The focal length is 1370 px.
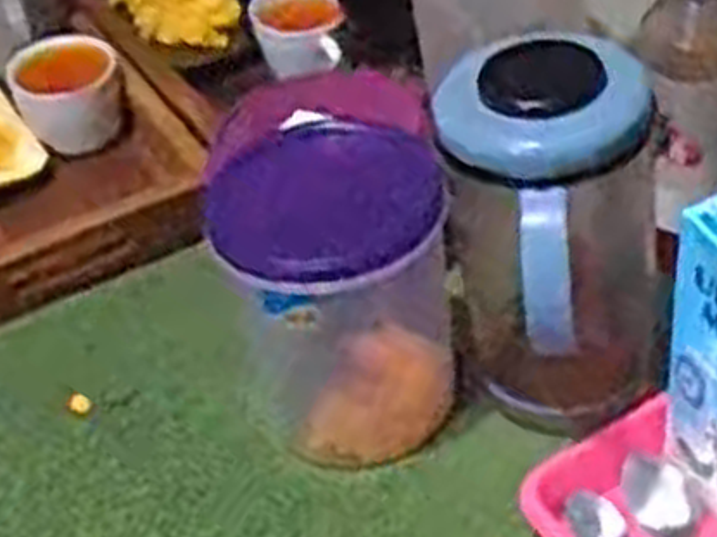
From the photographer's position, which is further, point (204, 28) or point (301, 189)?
point (204, 28)

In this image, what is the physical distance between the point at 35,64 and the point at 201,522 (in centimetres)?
43.0

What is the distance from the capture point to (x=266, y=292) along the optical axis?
76.5 cm

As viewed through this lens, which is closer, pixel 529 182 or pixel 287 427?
pixel 529 182

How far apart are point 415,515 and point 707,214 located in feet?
0.85

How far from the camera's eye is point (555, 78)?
0.76 m

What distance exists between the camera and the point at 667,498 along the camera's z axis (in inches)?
29.93

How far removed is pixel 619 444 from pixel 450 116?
214 millimetres

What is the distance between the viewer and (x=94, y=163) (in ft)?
3.60

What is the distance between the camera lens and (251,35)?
115.6cm

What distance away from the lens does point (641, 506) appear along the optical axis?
76.2 cm

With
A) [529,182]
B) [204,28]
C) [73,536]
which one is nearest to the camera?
[529,182]

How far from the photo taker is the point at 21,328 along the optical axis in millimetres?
983

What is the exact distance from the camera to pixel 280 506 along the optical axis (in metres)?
0.83

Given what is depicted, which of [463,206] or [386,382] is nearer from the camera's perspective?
[463,206]

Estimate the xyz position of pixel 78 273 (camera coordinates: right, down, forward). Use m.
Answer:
(-0.199, 0.004, 1.002)

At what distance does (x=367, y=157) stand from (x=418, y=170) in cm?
3.2

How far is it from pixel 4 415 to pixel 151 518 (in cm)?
14.6

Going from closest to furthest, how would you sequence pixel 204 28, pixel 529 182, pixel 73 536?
1. pixel 529 182
2. pixel 73 536
3. pixel 204 28

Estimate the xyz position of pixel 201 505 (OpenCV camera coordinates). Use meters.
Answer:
(-0.095, 0.145, 0.845)

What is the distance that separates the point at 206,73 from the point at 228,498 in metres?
0.48

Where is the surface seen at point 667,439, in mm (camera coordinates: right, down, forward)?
(181, 100, 787)

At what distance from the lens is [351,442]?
862 mm
